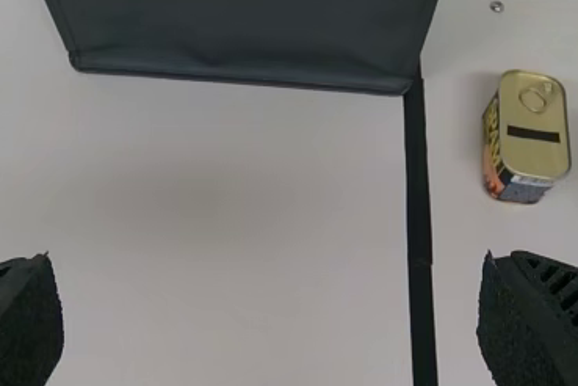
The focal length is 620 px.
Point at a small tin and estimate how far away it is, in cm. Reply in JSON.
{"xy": [527, 142], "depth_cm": 47.8}
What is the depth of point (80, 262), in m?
0.456
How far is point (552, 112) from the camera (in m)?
0.490
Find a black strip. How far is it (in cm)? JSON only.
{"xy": [415, 145], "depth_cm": 52.3}
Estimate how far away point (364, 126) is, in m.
0.527
